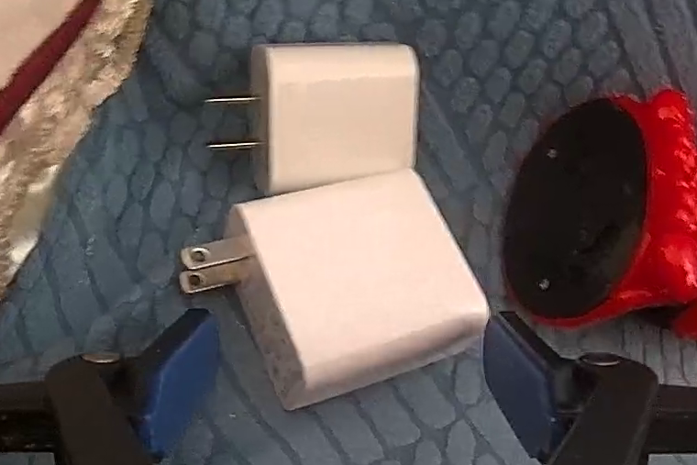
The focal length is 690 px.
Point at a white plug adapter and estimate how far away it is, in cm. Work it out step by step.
Position in the image: (356, 286)
Edges: (298, 193), (366, 384)
Size in pixels = √((366 - 298)² + (384 - 193)²) = 203 px
True size ≈ 4.7 cm
Depth = focal length · true size / size in pixels = 690 · 4.7 / 203 = 16.0 cm
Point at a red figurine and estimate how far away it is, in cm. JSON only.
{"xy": [621, 215], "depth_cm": 16.8}
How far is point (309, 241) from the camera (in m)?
0.15
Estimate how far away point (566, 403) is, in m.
0.10
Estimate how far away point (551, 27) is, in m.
0.17
